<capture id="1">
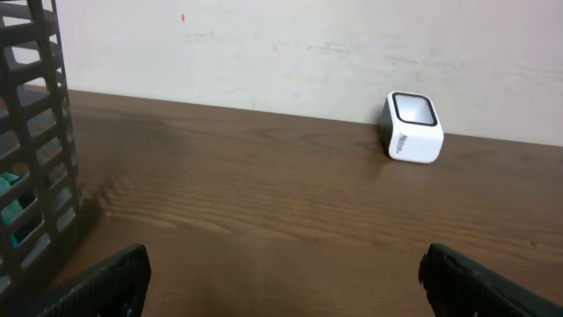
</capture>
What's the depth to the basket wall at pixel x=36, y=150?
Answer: 19.1 centimetres
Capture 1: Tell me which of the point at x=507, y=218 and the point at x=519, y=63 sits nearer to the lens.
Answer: the point at x=507, y=218
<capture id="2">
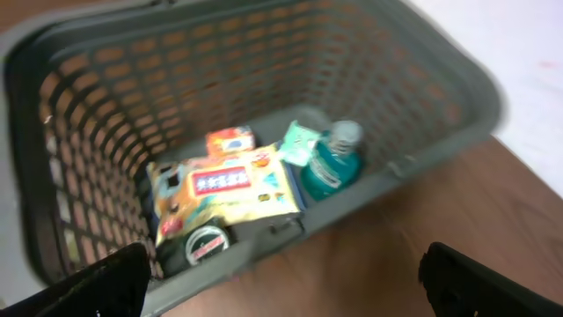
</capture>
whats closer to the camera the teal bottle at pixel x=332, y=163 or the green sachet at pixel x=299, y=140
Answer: the teal bottle
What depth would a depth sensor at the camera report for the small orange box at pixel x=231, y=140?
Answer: 46.2 centimetres
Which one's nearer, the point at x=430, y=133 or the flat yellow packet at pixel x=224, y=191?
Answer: the point at x=430, y=133
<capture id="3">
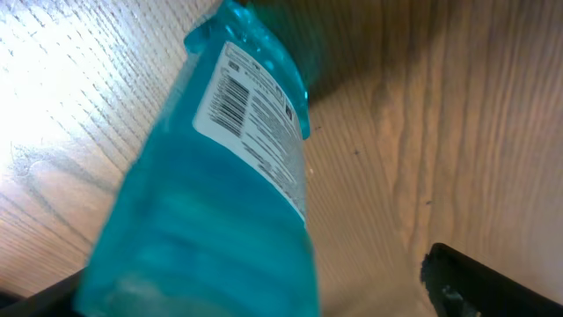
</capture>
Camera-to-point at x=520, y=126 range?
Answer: 20.3 centimetres
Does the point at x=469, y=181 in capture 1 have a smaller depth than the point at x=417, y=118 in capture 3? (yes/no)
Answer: no
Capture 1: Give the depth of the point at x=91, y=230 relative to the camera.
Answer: 29.4 centimetres
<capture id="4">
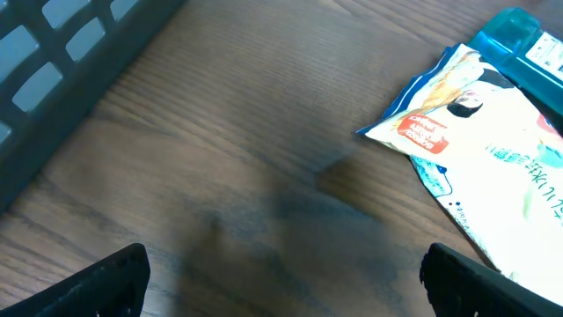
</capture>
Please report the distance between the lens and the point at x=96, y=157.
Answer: 17.5 centimetres
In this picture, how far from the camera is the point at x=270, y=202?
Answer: 17.9 centimetres
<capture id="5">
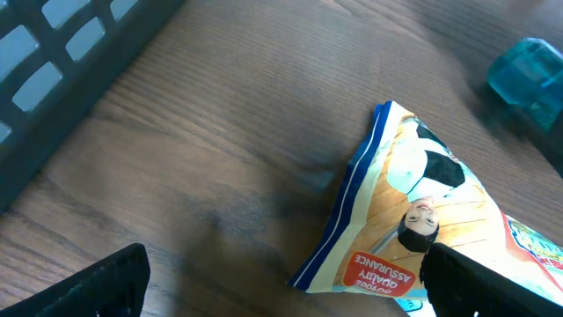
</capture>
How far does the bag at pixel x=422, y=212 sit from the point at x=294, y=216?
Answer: 7.4 centimetres
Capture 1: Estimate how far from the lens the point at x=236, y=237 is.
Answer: 30.9 centimetres
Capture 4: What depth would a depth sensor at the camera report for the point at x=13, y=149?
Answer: 14.5 centimetres
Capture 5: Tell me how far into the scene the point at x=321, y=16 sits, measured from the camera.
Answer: 25.3 centimetres
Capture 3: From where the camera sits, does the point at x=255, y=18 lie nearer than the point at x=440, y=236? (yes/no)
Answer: yes
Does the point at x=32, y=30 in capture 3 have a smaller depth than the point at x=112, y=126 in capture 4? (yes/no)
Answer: yes
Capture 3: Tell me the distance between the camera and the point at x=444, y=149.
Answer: 21.1 centimetres
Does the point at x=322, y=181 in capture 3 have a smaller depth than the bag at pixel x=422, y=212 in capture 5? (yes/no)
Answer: no
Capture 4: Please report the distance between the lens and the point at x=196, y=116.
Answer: 19.6 centimetres
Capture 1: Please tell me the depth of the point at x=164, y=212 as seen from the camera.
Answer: 32.9 centimetres
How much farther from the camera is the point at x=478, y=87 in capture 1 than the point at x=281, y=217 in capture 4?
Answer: 39.1 centimetres
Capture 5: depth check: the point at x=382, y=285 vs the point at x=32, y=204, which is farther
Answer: the point at x=32, y=204
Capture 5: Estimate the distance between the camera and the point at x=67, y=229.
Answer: 15.7 centimetres
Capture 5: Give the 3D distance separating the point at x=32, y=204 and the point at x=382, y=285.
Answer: 19.3 centimetres
